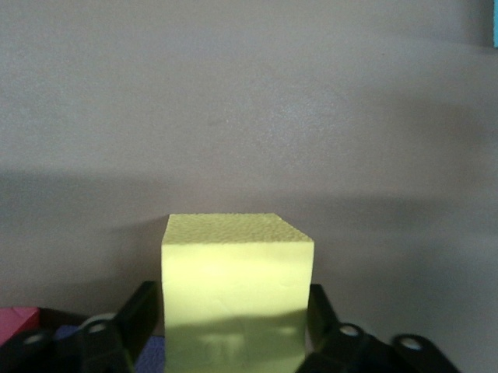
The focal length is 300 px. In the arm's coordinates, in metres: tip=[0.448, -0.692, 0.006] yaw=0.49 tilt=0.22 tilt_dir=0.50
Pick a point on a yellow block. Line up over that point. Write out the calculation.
Yellow block: pixel (238, 291)
Where the gripper would land: (232, 303)
Gap right in the image ≈ -0.004 m
Gap up in the image ≈ 0.026 m
Image right, in the arm's axes = (cos(yaw), sin(yaw)) = (cos(0.49), sin(0.49)) = (0.882, 0.471)
Image up, in the arm's axes = (-sin(yaw), cos(yaw)) = (-0.471, 0.882)
Move = gap right × image right + gap up × image up = -0.004 × (0.882, 0.471) + 0.026 × (-0.471, 0.882) = (-0.016, 0.021) m
Goal = tip + move = (0.448, -0.692) + (-0.016, 0.021) = (0.432, -0.671) m
Distance to move = √((-0.016)² + 0.021²) = 0.026 m
Lined up before moving (within 0.02 m)? 0.026 ≥ 0.02, so no
